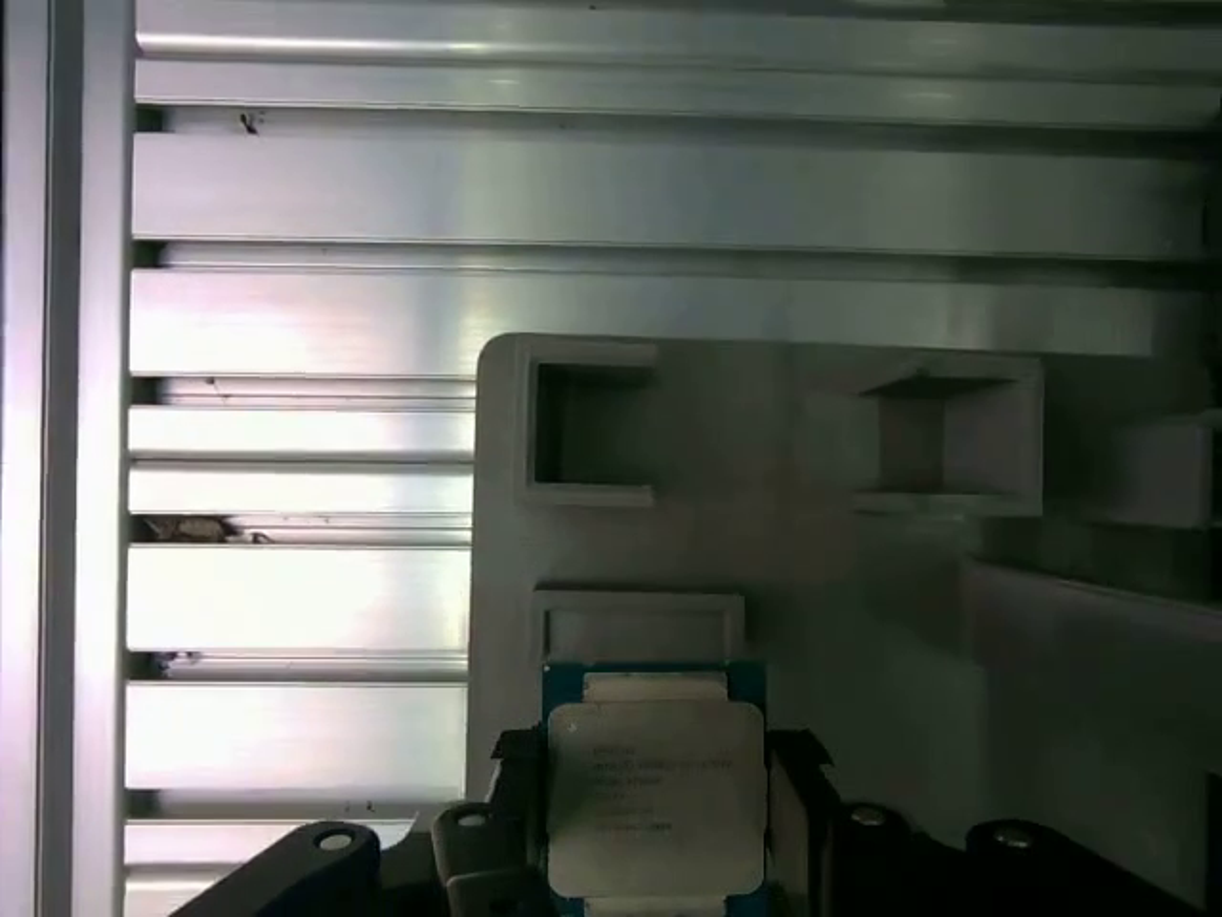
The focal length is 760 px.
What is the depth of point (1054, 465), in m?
0.219
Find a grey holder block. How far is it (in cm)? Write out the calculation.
Position in the image: (554, 373)
Opposite edges: (584, 505), (586, 342)
Size in the image = sqrt((586 - 584)^2 + (505 - 342)^2) = 163 px
Real size ≈ 3.8 cm
Depth = focal length * real size / size in the image = 760 * 3.8 / 163 = 17.7 cm
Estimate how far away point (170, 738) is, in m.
0.216
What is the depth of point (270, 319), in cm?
21.8
